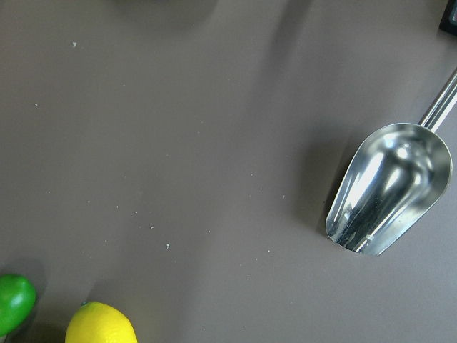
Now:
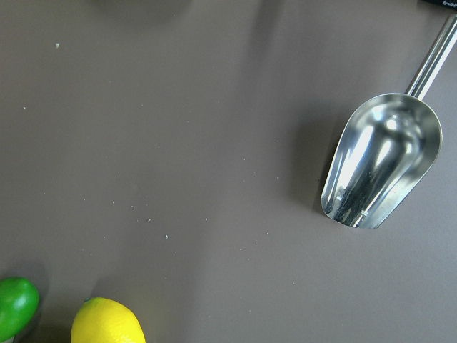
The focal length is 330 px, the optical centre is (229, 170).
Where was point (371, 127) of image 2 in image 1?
[382, 154]
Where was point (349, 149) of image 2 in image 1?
[358, 173]
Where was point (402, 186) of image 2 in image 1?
[408, 216]
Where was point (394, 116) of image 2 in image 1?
[405, 144]
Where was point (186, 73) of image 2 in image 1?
[201, 84]
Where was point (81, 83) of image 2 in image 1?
[95, 84]
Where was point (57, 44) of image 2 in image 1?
[74, 43]
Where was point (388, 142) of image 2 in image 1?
[398, 170]
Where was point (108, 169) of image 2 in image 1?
[115, 173]
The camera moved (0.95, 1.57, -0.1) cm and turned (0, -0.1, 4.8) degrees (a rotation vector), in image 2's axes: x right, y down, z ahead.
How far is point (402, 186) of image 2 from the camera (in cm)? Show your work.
Match in image 1: (408, 216)
Lens distortion: small
With the camera's turn undone = (408, 216) rotated by (0, 0.1, -4.8) degrees = (412, 201)
Parallax in y = 201 - 186 = 15 px
Pixels from centre = 201 - 170 = 31 px
Depth = (focal length * move down - pixels from centre * move ahead) / parallax = (330 * 1.57 - 31 * (-0.1)) / 15 = (518.1 - (-3.1)) / 15 = 521.2 / 15 = 34.7 cm
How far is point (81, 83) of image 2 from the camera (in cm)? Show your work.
Match in image 1: (95, 84)
Lens distortion: small
With the camera's turn undone = (95, 84) rotated by (0, 0.1, -4.8) degrees = (89, 96)
Parallax in y = 96 - 83 = 13 px
Pixels from centre = 96 - 170 = -74 px
Depth = (focal length * move down - pixels from centre * move ahead) / parallax = (330 * 1.57 - (-74) * (-0.1)) / 13 = (518.1 - 7.4) / 13 = 510.7 / 13 = 39.3 cm
